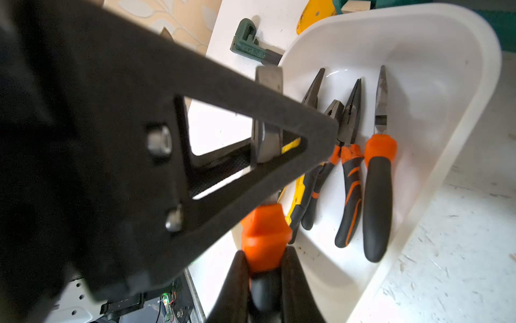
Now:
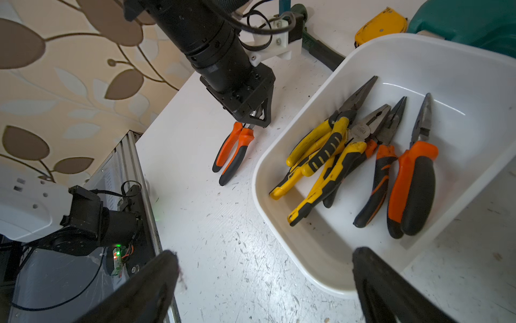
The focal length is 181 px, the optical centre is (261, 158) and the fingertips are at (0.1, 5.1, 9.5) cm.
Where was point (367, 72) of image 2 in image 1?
[312, 68]
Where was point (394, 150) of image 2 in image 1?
[359, 149]
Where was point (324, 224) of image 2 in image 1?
[312, 246]
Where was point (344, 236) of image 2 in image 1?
[331, 256]
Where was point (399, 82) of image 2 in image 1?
[349, 64]
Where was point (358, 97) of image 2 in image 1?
[307, 100]
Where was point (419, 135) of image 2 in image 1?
[375, 126]
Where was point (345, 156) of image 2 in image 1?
[304, 173]
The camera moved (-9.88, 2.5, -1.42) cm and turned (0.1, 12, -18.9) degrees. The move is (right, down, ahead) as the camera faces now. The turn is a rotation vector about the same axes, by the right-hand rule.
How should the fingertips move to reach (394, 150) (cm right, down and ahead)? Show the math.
Match in image 1: (359, 149)
Lens distortion: small
Without the rotation = (359, 149) rotated by (-0.1, -12, 18.9) degrees = (313, 174)
Disparity in x = 313 - 394 = -81 px
Pixels from centre = 313 - 261 = 52 px
Depth = (focal length * move right - pixels from centre * move ahead) / disparity = (181 * (-9.88) - 52 * (-1.42)) / (-81) = (-1788.28 - (-73.84)) / (-81) = -1714.44 / (-81) = 21.2 cm
Right of the camera = (x - centre x) * depth / focal length = (394 - 261) * 21.2 / 181 = 15.6 cm
Down from the camera = (y - centre y) * depth / focal length = (150 - 158) * 21.2 / 181 = -0.9 cm
From the fingertips = (right, down, depth) - fingertips = (15.6, -0.9, 21.2) - (0.1, 5.1, 9.5) = (15.5, -6.0, 11.7) cm
Would closing now pinch that exact spot? no
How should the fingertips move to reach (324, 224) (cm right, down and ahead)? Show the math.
Match in image 1: (312, 246)
Lens distortion: small
Without the rotation = (312, 246) rotated by (-0.1, -12, 18.9) degrees = (243, 250)
Disparity in x = 243 - 324 = -81 px
Pixels from centre = 243 - 261 = -18 px
Depth = (focal length * move right - pixels from centre * move ahead) / disparity = (181 * (-9.88) - (-18) * (-1.42)) / (-81) = (-1788.28 - 25.56) / (-81) = -1813.84 / (-81) = 22.4 cm
Right of the camera ≈ 7.9 cm
Down from the camera ≈ 7.6 cm
From the fingertips = (right, down, depth) - fingertips = (7.9, 7.6, 22.4) - (0.1, 5.1, 9.5) = (7.8, 2.5, 12.9) cm
Would closing now pinch that exact spot? no
